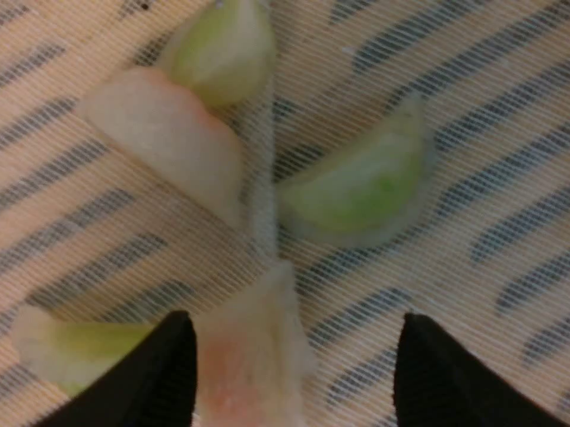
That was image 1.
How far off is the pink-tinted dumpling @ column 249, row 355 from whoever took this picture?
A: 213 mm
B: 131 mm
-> B
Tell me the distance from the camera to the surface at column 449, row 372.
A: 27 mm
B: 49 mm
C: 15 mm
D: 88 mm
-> D
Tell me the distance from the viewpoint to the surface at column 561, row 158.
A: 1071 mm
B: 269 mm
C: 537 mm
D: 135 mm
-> D
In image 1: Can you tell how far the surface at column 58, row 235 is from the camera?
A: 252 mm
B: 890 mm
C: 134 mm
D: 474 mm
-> C
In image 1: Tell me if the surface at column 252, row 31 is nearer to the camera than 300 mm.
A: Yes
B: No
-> A
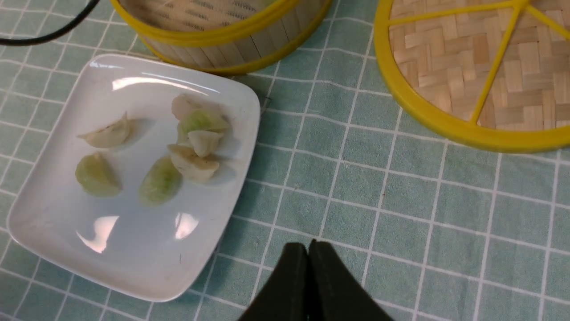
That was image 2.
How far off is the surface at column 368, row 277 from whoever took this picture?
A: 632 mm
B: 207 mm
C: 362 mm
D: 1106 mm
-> C
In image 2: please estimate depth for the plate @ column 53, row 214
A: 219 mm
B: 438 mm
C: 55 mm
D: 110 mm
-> B
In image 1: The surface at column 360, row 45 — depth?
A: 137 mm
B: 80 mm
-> A
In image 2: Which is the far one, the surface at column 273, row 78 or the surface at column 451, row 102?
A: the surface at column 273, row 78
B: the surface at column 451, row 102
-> A
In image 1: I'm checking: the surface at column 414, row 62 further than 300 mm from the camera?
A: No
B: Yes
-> A
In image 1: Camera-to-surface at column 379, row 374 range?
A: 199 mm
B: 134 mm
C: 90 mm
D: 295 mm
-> B
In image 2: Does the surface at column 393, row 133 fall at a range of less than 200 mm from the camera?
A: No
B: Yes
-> A
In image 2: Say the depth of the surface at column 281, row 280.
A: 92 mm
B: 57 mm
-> A
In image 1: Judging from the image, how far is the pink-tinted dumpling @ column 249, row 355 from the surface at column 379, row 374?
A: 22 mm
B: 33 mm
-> B
